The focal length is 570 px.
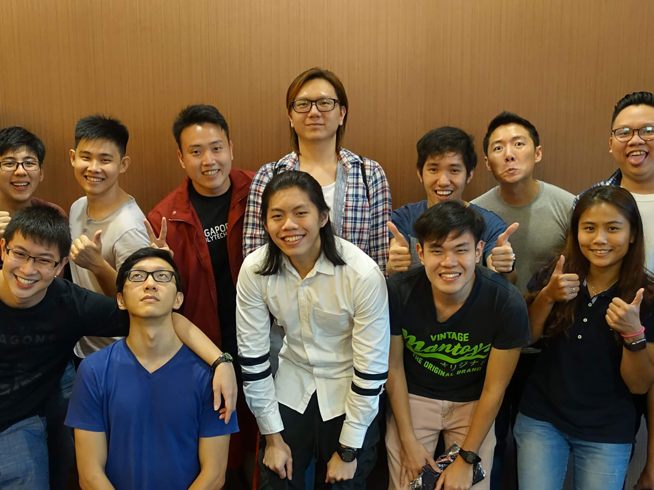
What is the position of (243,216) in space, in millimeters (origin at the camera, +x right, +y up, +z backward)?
(-348, 120, -2348)

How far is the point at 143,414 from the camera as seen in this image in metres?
1.80

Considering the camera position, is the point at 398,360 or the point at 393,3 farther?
the point at 393,3

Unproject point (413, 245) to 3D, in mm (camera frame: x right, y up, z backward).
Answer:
(341, -3, -2288)

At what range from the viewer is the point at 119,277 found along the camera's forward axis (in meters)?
1.88

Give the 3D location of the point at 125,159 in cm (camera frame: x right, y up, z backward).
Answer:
(-92, 39, -254)

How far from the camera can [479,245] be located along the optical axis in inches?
76.9

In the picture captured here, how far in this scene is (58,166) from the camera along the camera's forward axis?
9.41ft

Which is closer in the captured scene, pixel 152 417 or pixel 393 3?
pixel 152 417

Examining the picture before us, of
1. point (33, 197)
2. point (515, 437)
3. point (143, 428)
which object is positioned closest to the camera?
point (143, 428)

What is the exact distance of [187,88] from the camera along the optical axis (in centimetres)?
279

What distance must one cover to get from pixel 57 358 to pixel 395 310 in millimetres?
1213

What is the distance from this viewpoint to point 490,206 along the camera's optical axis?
249 centimetres

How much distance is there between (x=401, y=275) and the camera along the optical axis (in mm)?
2058

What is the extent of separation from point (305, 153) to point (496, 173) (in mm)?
803

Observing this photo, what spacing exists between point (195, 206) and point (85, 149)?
21.1 inches

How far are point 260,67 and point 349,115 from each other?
0.50 m

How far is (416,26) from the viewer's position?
273 cm

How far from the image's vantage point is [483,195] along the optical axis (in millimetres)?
2581

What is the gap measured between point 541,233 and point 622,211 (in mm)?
460

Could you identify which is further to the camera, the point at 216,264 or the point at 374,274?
the point at 216,264

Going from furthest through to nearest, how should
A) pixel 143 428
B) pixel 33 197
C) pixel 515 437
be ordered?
pixel 33 197, pixel 515 437, pixel 143 428

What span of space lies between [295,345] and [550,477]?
101 centimetres
